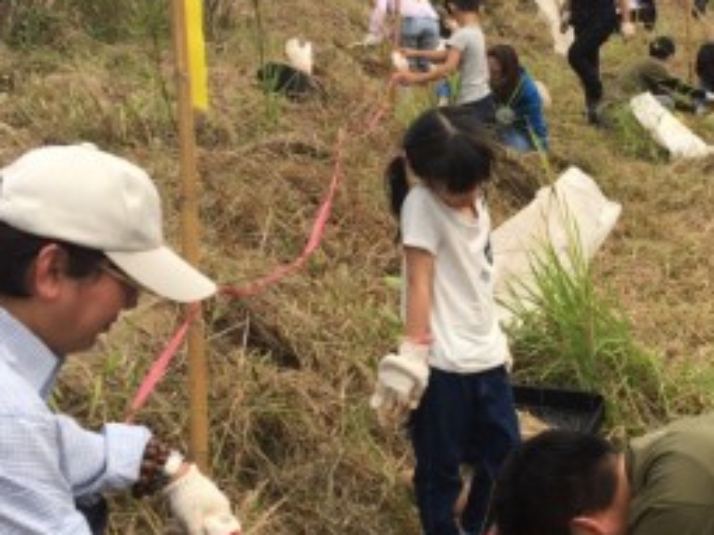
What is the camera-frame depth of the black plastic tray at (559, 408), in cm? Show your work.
Edges: (514, 402), (606, 413)
Actual span across the view ≈ 27.8 cm
Span in the image = √((606 − 514)² + (413 − 402)²) = 93 px
Focal length ≈ 1130 px
Distance = focal length × actual span / span in the image = 1130 × 27.8 / 93 = 337.8 cm
